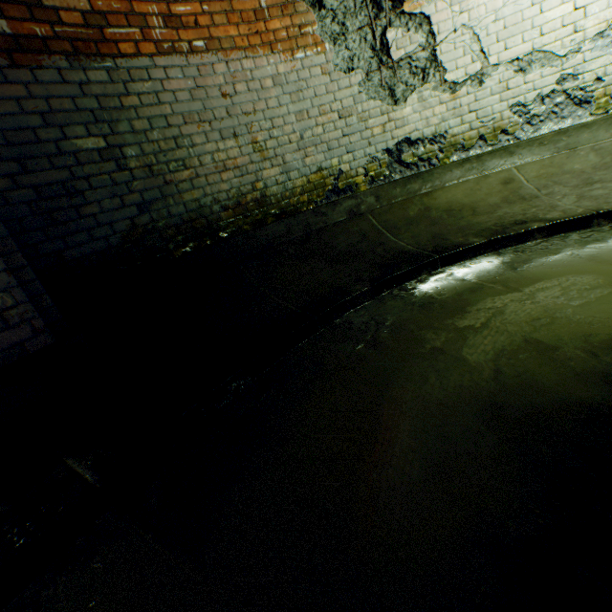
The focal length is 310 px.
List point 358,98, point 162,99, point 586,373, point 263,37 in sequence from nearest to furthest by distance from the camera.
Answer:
point 586,373
point 162,99
point 263,37
point 358,98

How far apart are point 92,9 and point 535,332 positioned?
12.4 ft

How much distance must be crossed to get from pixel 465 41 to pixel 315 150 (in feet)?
6.28

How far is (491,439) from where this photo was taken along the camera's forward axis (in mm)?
1054

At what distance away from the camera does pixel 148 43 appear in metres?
2.62

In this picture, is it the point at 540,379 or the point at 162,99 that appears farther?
the point at 162,99

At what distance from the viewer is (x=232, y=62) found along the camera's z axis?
9.88 feet

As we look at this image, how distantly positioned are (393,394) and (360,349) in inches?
18.3

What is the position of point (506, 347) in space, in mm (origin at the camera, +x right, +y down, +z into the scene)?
(955, 198, 1459)

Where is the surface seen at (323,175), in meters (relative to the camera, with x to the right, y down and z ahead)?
(0.21, -1.55, 3.64)

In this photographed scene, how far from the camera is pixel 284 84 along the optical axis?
10.7 feet

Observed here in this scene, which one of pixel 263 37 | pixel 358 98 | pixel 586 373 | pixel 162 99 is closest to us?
pixel 586 373

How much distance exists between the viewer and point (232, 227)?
10.8 ft

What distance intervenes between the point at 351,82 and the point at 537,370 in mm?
3523

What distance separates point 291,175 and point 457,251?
2017 millimetres

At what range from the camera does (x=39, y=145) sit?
222 centimetres

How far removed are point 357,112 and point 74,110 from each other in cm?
274

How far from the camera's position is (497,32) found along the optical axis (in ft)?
10.4

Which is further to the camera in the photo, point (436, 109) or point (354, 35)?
point (436, 109)

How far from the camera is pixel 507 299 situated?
185 cm

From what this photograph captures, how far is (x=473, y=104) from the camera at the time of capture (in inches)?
137

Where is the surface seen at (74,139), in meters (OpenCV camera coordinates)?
(-1.79, -1.29, 2.36)

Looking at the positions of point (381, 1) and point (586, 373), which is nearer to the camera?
point (586, 373)
